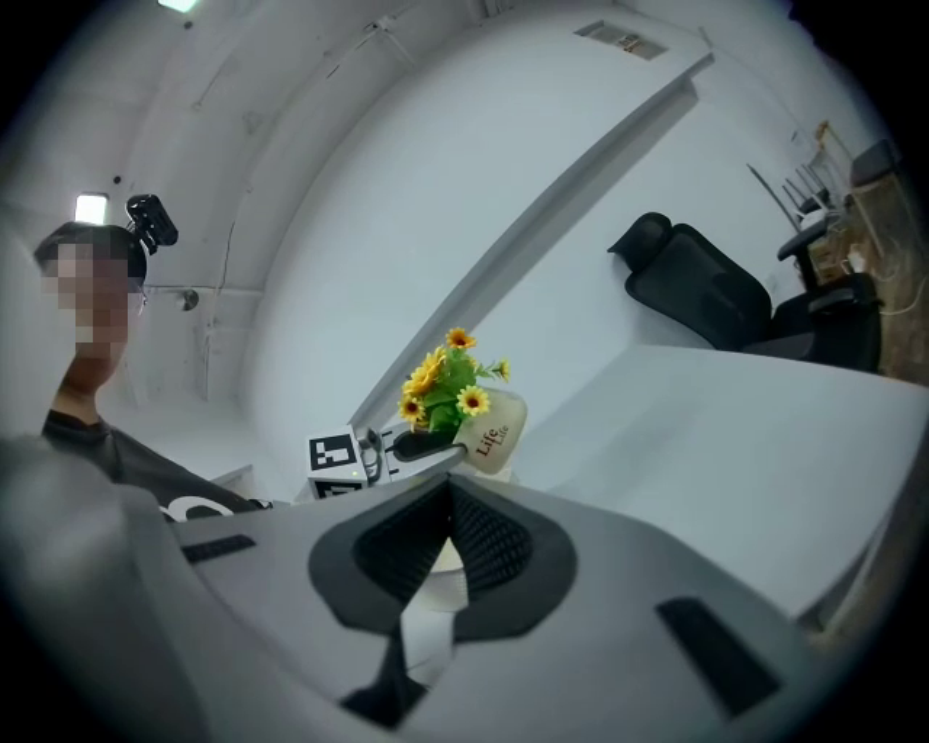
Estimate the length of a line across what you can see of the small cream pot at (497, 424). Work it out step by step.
Actual span ≈ 6.8 cm
Opposite edges: (469, 418), (517, 442)
Span in the image = √((517 - 469)² + (442 - 418)²) = 54 px
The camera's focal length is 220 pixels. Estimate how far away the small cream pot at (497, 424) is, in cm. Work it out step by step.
Distance = focal length × actual span / span in the image = 220 × 6.8 / 54 = 27.7 cm
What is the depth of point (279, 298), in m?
1.344
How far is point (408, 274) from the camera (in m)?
0.945
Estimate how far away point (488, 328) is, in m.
0.978
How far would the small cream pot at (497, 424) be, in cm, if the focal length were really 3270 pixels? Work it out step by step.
Distance = focal length × actual span / span in the image = 3270 × 6.8 / 54 = 411.8 cm
